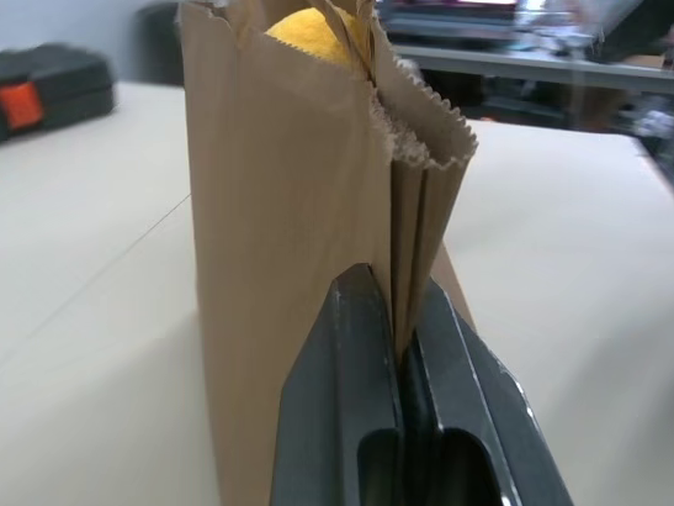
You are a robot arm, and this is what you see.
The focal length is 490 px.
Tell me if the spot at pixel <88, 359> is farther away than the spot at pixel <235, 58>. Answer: Yes
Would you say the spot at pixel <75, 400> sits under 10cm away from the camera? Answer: No
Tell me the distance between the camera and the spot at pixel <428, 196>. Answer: 6.5cm
